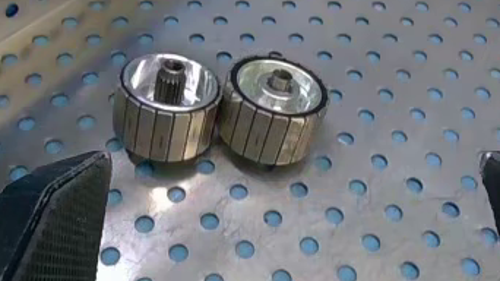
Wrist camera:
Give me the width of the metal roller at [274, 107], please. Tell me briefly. Around 3.3 cm across.
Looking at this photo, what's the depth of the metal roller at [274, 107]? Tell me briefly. I'd say 19.1 cm.
